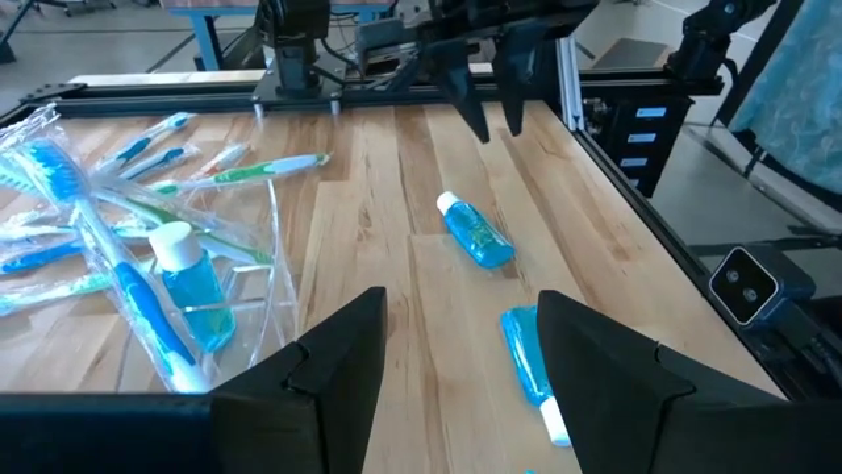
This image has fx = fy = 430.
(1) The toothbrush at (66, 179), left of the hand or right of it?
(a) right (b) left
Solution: b
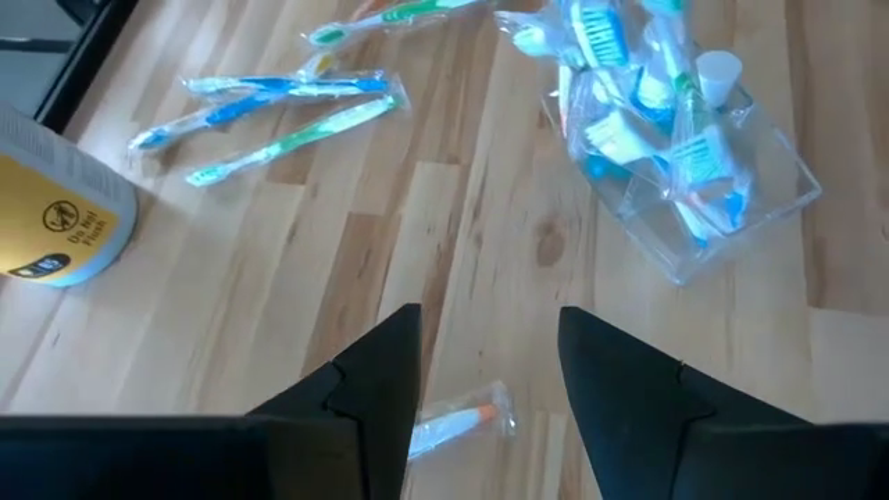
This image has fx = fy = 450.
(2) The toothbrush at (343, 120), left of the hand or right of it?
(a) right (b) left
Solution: b
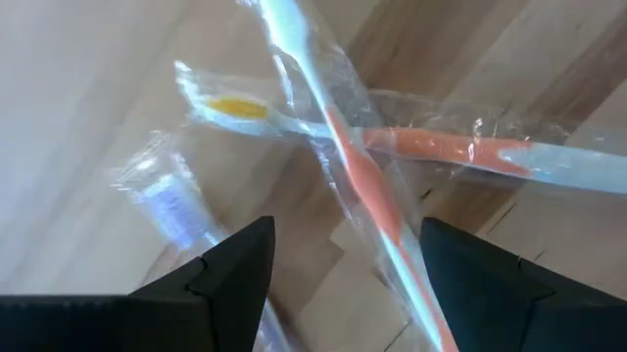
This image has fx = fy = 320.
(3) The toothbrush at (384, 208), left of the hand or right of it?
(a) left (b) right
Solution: b
